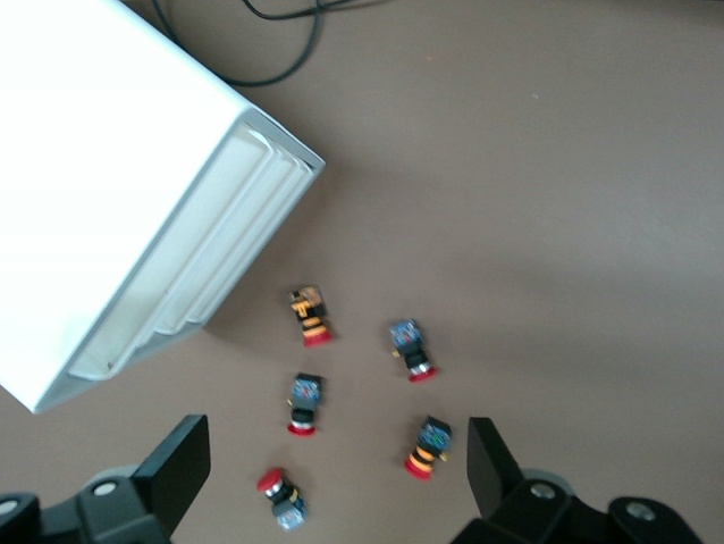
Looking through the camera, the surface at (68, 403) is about 0.638 meters away.
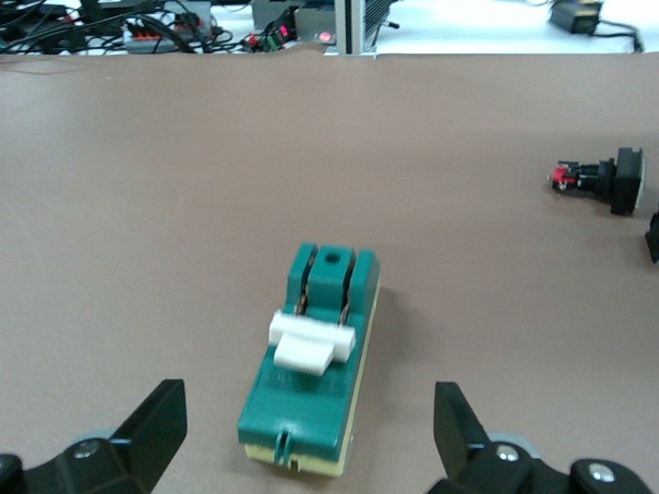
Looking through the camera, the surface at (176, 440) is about 0.144 meters away.
